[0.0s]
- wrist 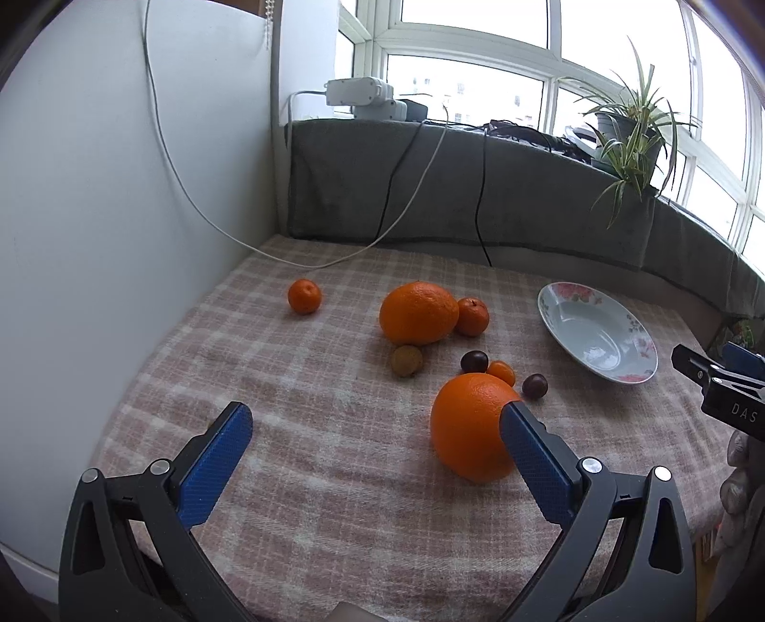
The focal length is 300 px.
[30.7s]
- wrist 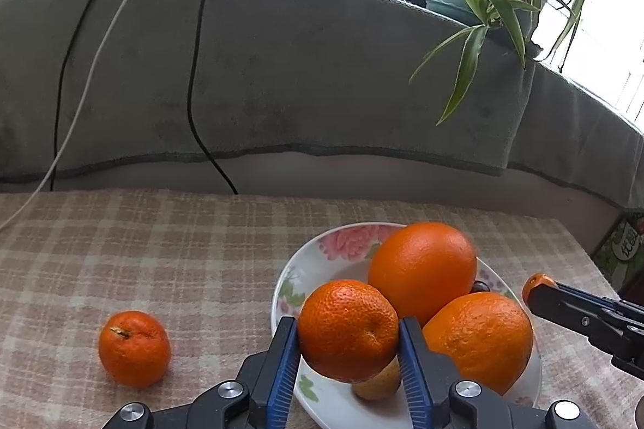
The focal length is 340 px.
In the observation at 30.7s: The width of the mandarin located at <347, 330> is 3.3 centimeters.
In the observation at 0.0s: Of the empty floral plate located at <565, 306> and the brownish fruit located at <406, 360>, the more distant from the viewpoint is the empty floral plate.
